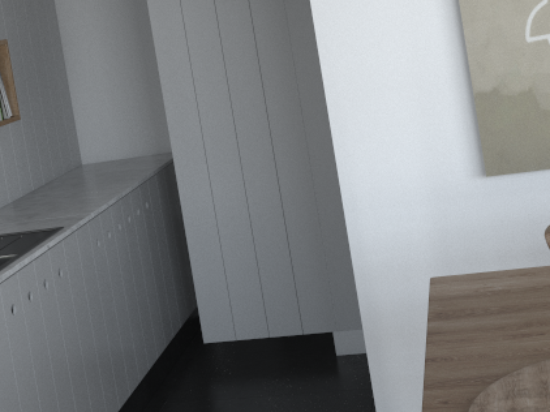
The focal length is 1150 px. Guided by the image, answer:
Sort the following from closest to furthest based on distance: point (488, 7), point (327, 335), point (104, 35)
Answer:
1. point (488, 7)
2. point (327, 335)
3. point (104, 35)

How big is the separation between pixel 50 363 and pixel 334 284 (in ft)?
5.41

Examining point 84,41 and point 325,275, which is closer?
point 325,275

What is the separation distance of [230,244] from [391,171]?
154cm

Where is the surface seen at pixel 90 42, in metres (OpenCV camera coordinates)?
(-0.98, -0.87, 6.05)

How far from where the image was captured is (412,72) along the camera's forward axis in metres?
3.78

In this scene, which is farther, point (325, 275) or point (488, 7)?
point (325, 275)

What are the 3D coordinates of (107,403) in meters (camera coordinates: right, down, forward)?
(-0.64, 0.75, 4.46)

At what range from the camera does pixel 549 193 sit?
150 inches

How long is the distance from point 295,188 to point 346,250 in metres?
0.35

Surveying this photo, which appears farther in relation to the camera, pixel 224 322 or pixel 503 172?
pixel 224 322

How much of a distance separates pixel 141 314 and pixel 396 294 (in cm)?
147

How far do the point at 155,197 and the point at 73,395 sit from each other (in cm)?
153

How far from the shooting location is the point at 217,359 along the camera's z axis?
5.47 meters

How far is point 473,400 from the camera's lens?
2027 mm

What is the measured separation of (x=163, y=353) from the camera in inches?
209

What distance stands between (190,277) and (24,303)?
87.2 inches

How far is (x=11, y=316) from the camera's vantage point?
364 centimetres

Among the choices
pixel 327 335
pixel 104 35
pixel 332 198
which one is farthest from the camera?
pixel 104 35

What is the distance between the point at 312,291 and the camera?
5238mm

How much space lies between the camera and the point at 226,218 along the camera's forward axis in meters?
5.23

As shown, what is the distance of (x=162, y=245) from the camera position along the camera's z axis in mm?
5479

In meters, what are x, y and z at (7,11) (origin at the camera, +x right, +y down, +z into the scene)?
(-1.28, -0.92, 5.35)
